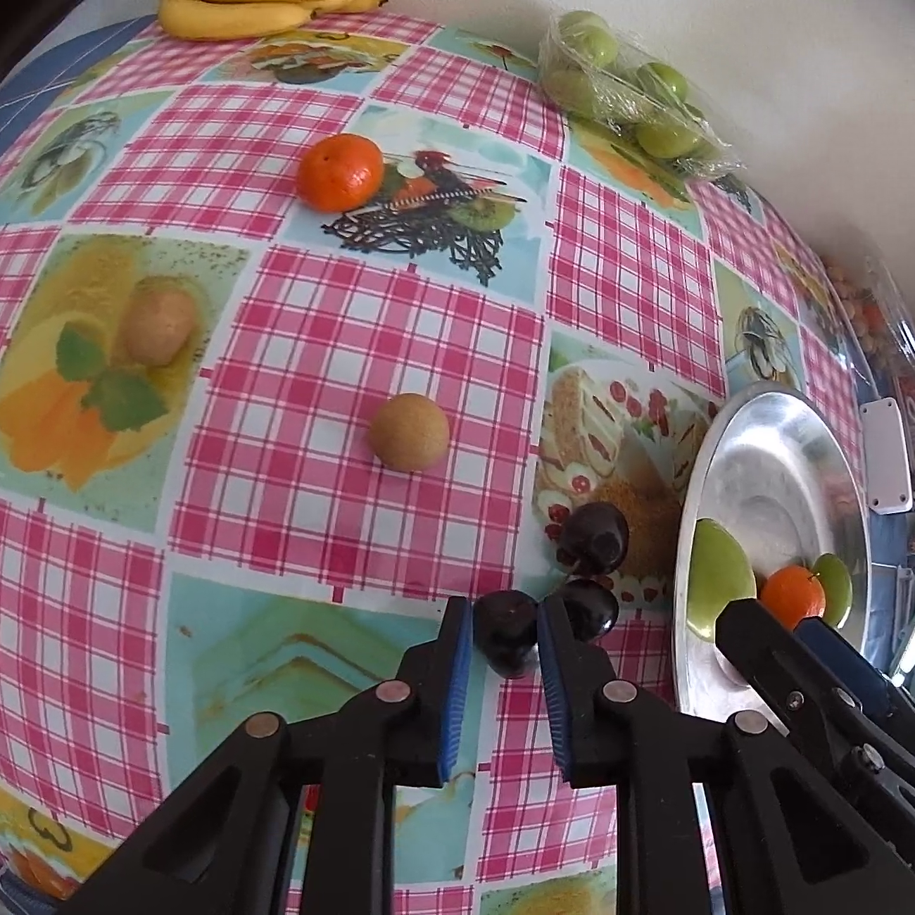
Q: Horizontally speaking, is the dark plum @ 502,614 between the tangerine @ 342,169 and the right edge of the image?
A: yes
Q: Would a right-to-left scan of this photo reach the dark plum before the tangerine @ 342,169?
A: yes
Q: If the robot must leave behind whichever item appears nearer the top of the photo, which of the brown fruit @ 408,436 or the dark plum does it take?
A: the dark plum
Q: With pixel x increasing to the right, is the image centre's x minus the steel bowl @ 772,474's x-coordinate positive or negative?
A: negative
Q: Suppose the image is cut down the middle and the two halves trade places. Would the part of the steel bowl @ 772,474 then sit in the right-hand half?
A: no
